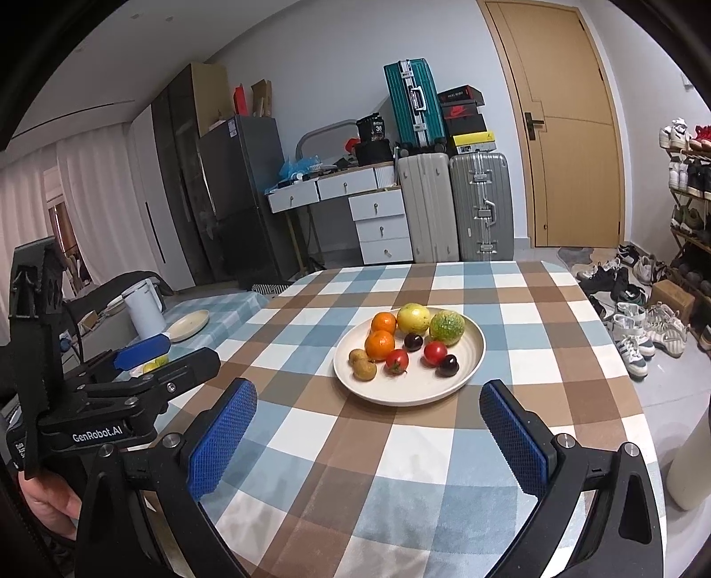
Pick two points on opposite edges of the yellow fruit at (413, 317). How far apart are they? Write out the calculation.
Physical span ≈ 4.6 cm
Endpoints: (412, 333), (415, 303)
Span in pixels = √((415 − 412)² + (333 − 303)²) = 30 px
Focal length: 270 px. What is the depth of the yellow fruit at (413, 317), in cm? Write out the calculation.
Distance from the camera = focal length × physical span ÷ span in pixels = 270 × 4.6 ÷ 30 = 41.4 cm
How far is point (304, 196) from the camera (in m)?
1.875
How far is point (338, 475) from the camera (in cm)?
23.5
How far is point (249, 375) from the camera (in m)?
0.412
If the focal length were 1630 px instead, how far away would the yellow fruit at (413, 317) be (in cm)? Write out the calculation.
Distance from the camera = focal length × physical span ÷ span in pixels = 1630 × 4.6 ÷ 30 = 249.9 cm
